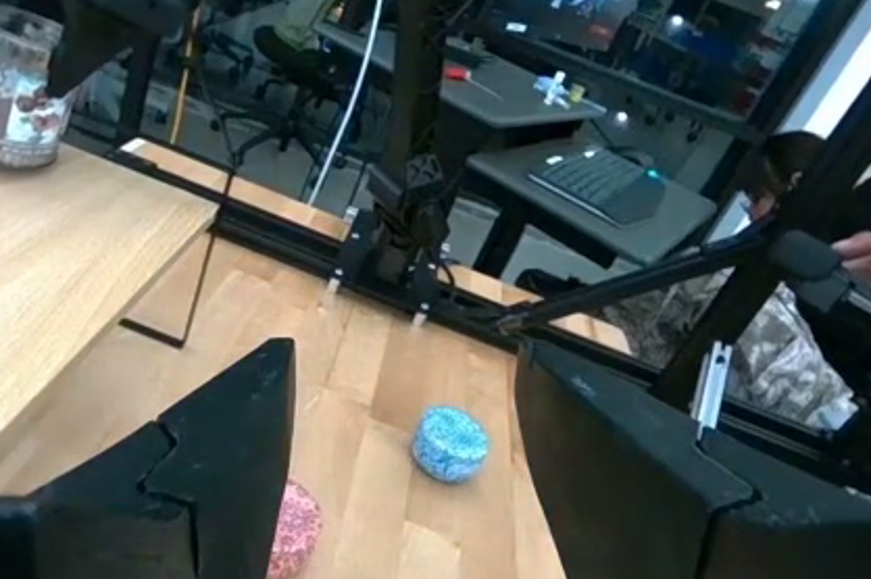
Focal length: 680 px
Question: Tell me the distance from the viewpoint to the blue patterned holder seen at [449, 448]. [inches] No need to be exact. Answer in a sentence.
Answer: In camera coordinates, the blue patterned holder seen at [449, 448] has a depth of 22 in.

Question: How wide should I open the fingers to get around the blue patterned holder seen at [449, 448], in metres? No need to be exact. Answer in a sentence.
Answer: From the image, the width of the blue patterned holder seen at [449, 448] is estimated at 0.06 m.

